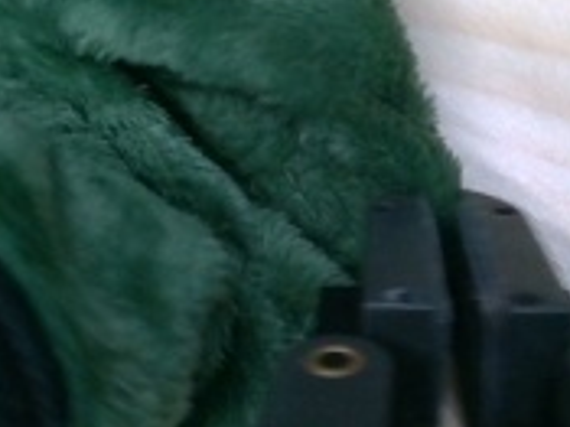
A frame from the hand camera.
| viewer distance to the fleece at (83, 50) (cm) | 10.6 |
| lens-to-point (197, 376) distance (cm) | 9.4 |
| depth at point (477, 92) (cm) | 13.0 |
| distance camera to point (128, 184) (cm) | 9.7 |
| point (57, 317) depth value (cm) | 8.4 |
| depth of point (278, 138) (cm) | 9.9 |
